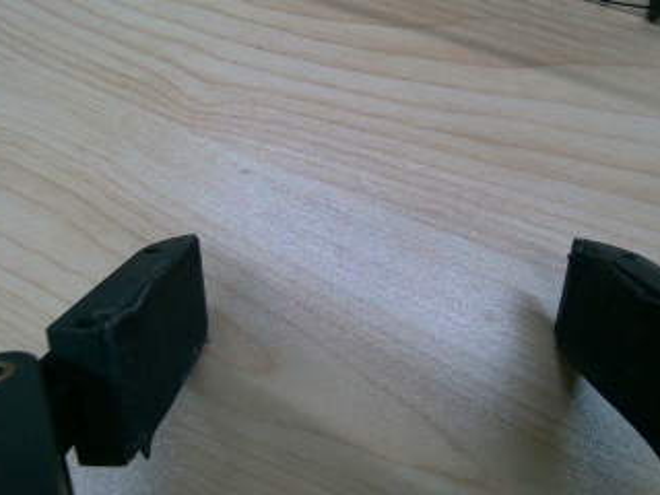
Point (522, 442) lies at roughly 0.090 m from the camera.
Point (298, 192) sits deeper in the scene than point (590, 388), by 0.025 m.
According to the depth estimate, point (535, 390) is 0.095 m from the camera.
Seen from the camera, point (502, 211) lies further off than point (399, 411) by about 0.021 m.
